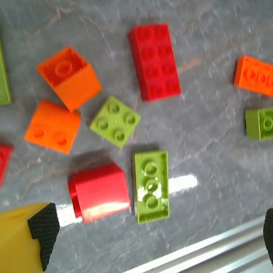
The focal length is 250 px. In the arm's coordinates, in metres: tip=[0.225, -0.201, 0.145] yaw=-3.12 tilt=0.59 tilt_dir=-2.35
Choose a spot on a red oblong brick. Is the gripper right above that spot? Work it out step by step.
Red oblong brick: at (155, 61)
Going straight down, the gripper lands at: (97, 157)
Error right in the image ≈ 0.048 m
Error up in the image ≈ 0.083 m
Image right, in the arm's axes = (cos(yaw), sin(yaw)) = (cos(-3.12), sin(-3.12)) = (-1.000, -0.022)
Image up, in the arm's axes = (-sin(yaw), cos(yaw)) = (0.022, -1.000)
Move = error right × image right + error up × image up = 0.048 × (-1.000, -0.022) + 0.083 × (0.022, -1.000) = (-0.046, -0.084) m
Target = tip + move = (0.225, -0.201) + (-0.046, -0.084) = (0.179, -0.285) m
Length of the move = √((-0.046)² + (-0.084)²) = 0.096 m
Lined up (within 0.02 m)? 0.096 ≥ 0.02, so no
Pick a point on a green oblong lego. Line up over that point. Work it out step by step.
Green oblong lego: at (150, 185)
Going straight down, the gripper lands at: (97, 157)
Error right in the image ≈ 0.046 m
Error up in the image ≈ -0.029 m
Image right, in the arm's axes = (cos(yaw), sin(yaw)) = (cos(-3.12), sin(-3.12)) = (-1.000, -0.022)
Image up, in the arm's axes = (-sin(yaw), cos(yaw)) = (0.022, -1.000)
Move = error right × image right + error up × image up = 0.046 × (-1.000, -0.022) + (-0.029) × (0.022, -1.000) = (-0.047, 0.028) m
Target = tip + move = (0.225, -0.201) + (-0.047, 0.028) = (0.178, -0.173) m
Length of the move = √((-0.047)² + 0.028²) = 0.055 m
Lined up before the move (within 0.02 m)? 0.055 ≥ 0.02, so no
